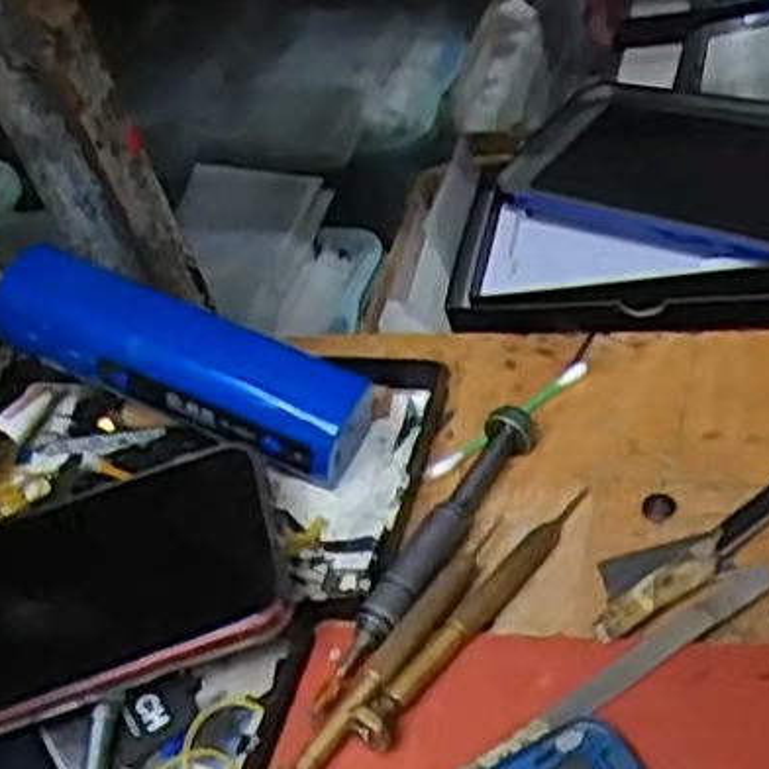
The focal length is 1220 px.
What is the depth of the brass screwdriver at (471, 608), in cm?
36.3
